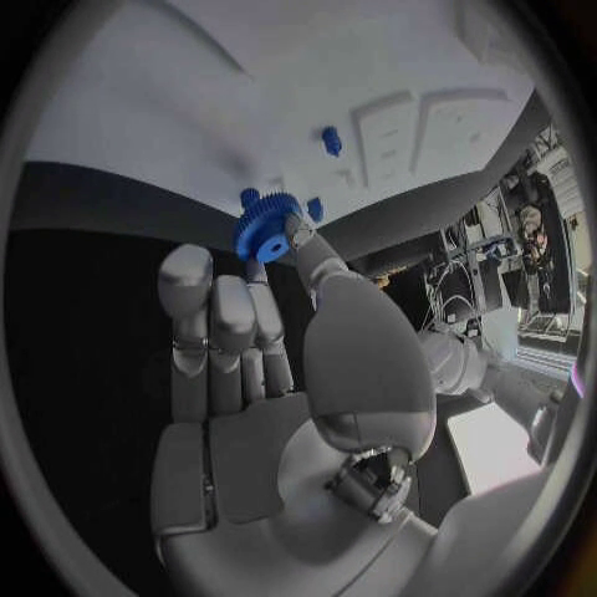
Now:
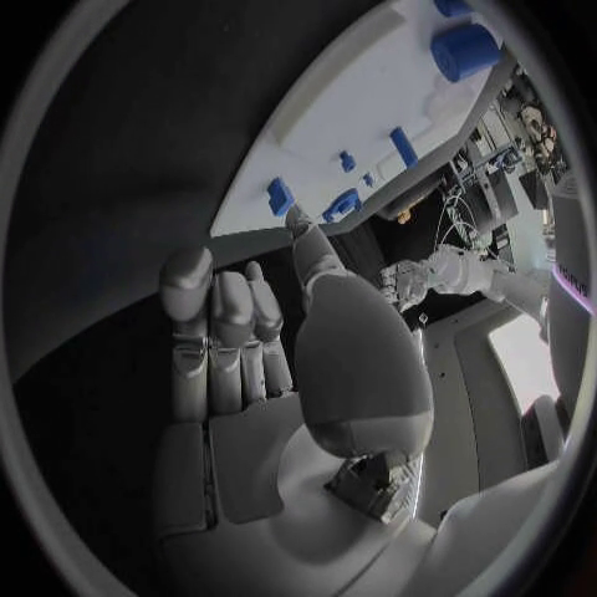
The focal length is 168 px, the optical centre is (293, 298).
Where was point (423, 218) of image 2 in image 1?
[399, 290]
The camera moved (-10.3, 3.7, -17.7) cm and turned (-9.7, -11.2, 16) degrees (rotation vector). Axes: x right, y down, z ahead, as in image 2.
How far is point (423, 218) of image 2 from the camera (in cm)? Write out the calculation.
Same point in image 1: (399, 290)
Lens distortion: too large to triangulate
Depth ≈ 228.3 cm
